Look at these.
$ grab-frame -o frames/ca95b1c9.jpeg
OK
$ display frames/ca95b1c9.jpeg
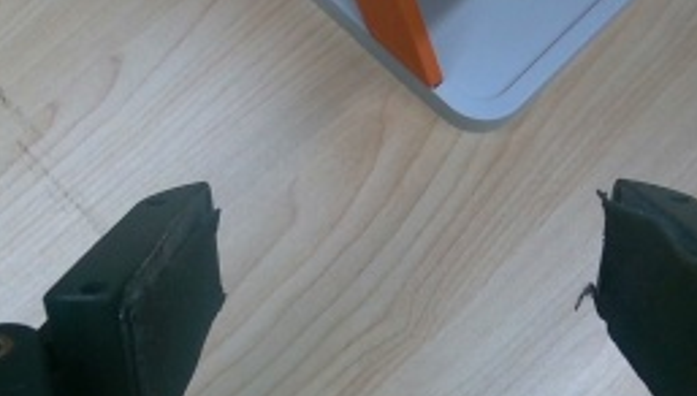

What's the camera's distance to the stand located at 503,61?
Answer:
0.261 m
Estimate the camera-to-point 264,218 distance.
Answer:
0.244 m
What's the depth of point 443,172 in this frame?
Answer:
0.252 m
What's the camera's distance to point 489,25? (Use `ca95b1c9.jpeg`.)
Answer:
0.266 m
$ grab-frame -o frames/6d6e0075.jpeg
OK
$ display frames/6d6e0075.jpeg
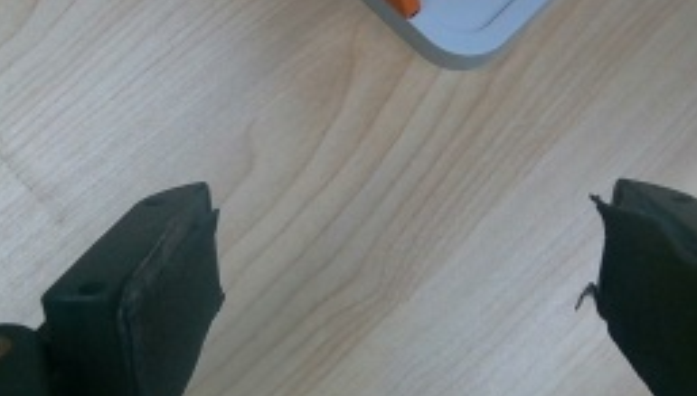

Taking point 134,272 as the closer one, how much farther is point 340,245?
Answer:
0.135 m
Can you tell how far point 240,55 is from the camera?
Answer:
0.227 m
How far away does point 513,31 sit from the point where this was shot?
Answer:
0.227 m
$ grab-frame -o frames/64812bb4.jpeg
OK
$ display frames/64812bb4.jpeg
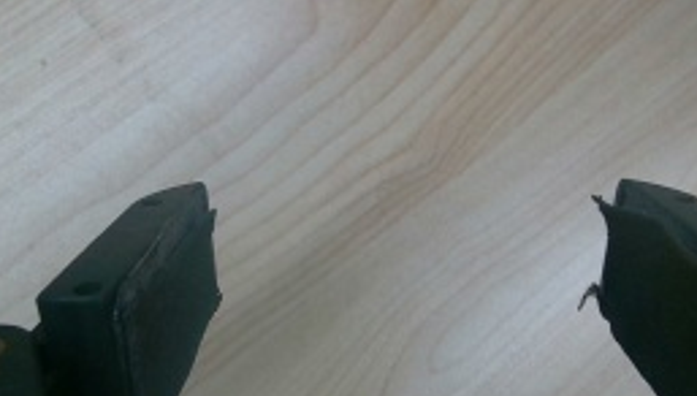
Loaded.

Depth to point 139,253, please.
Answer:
0.082 m
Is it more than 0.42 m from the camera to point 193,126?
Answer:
no
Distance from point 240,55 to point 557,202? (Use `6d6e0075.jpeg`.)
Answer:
0.132 m
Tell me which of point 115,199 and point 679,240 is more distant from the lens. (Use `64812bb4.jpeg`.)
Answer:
point 115,199
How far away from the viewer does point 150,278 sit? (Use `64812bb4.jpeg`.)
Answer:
0.080 m
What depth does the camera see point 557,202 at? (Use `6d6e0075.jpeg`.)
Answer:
0.222 m
